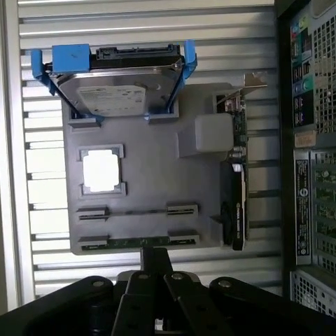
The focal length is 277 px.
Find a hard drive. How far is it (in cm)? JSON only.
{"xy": [112, 92], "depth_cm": 24.0}
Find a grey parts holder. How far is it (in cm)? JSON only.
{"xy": [151, 175], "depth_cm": 34.6}
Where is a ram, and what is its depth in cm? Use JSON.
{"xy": [134, 241], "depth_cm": 34.5}
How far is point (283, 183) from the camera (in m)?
0.340
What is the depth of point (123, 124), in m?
0.345
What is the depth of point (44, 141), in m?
0.355
